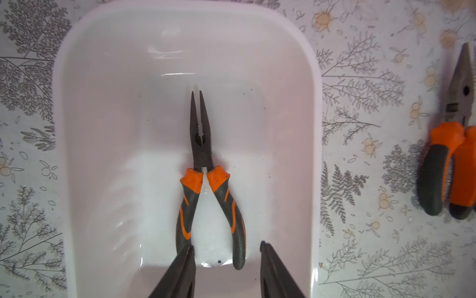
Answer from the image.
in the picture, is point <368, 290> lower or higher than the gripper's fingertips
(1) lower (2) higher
1
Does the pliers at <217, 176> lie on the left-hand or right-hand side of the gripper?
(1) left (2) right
1
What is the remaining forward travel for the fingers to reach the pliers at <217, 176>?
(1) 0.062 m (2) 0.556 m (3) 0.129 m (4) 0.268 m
1
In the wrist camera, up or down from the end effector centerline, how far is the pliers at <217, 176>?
0.005 m up
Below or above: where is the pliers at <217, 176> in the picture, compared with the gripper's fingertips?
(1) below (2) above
2
